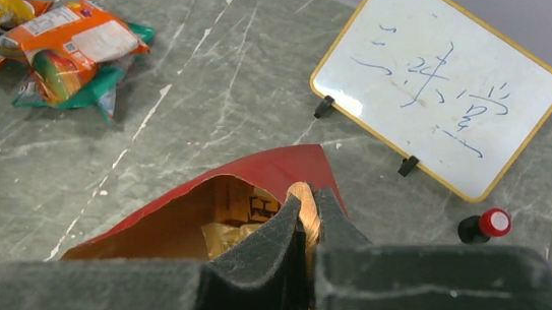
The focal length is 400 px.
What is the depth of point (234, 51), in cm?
61.8
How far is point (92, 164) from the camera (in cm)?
51.5
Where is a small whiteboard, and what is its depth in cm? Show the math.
Location: (415, 68)
Edge pixels: (348, 20), (525, 146)
Span in the image = sqrt((525 - 348)^2 + (146 - 20)^2) = 217 px
True span: about 29.9 cm
Depth = focal length * true span / span in the image = 400 * 29.9 / 217 = 55.1 cm
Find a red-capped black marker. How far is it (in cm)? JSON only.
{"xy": [478, 229], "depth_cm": 52.7}
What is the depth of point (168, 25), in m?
0.617
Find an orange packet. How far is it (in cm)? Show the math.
Location: (66, 43)
Edge pixels: (32, 70), (117, 18)
Span in the image = sqrt((117 - 32)^2 + (70 - 18)^2) = 100 px
True span: about 12.5 cm
Depth = focal length * true span / span in the image = 400 * 12.5 / 100 = 50.0 cm
